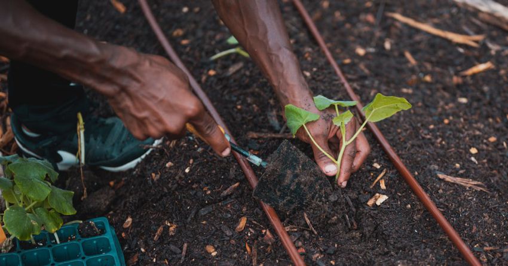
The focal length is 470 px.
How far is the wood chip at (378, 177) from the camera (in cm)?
217.8
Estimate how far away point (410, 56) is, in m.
3.062
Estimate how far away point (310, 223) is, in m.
1.953
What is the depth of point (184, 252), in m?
1.961
